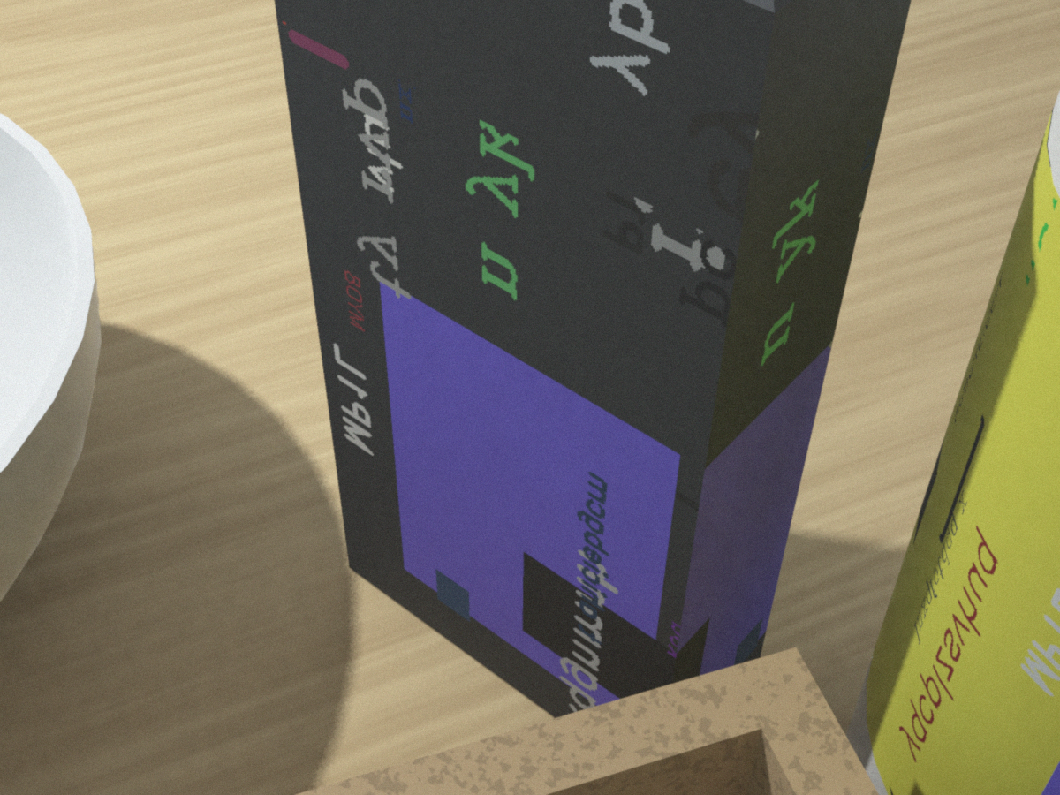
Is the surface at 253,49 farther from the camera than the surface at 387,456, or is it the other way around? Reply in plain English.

Of the surface at 253,49 and the surface at 387,456, the camera is farther from the surface at 253,49.

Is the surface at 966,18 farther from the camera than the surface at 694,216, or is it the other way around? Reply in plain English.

Of the surface at 966,18 and the surface at 694,216, the camera is farther from the surface at 966,18.

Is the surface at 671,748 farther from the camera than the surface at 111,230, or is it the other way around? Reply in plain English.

Of the surface at 671,748 and the surface at 111,230, the camera is farther from the surface at 111,230.

